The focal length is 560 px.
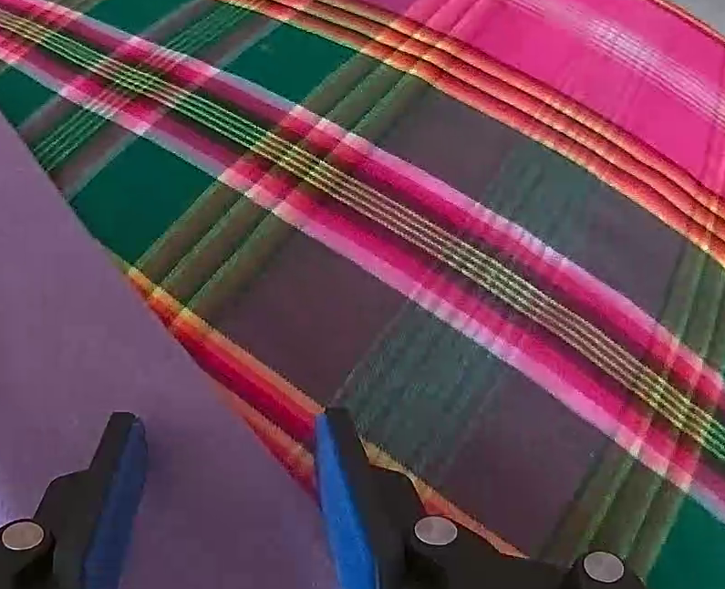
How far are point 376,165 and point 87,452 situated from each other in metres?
0.114

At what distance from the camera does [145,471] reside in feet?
0.375

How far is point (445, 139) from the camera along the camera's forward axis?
17.4 centimetres

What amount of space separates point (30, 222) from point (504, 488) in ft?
0.495

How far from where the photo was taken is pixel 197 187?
159 millimetres

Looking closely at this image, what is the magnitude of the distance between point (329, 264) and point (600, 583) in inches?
4.10

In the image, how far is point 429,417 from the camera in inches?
5.23

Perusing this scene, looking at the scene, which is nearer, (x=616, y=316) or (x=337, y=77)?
(x=616, y=316)

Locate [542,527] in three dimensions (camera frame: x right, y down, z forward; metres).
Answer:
(0.045, 0.055, 0.123)

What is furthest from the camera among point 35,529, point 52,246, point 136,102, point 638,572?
point 136,102

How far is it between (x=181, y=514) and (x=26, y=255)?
8.8 centimetres

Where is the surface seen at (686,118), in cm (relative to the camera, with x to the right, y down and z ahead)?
(13.4, -6.7, 19.2)

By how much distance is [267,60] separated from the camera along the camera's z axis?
0.611 feet

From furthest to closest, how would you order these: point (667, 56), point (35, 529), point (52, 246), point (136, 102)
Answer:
point (667, 56), point (136, 102), point (52, 246), point (35, 529)

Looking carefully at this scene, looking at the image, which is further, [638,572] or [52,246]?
[52,246]

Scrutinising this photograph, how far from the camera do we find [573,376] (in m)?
0.141

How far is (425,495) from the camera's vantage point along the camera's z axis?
0.124 m

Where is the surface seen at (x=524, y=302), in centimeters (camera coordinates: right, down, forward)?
(4.5, 0.2, 15.0)

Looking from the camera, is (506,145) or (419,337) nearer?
(419,337)

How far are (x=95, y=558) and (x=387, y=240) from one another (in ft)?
0.361

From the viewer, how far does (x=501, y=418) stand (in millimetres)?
134

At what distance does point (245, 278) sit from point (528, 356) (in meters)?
0.077

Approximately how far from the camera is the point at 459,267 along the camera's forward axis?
153 millimetres
